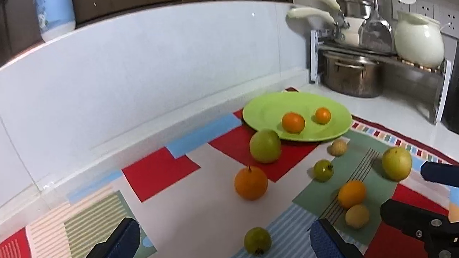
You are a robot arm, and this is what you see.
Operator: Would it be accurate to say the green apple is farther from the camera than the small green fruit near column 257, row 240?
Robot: yes
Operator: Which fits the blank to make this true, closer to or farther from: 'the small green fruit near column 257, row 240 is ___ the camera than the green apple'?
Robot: closer to
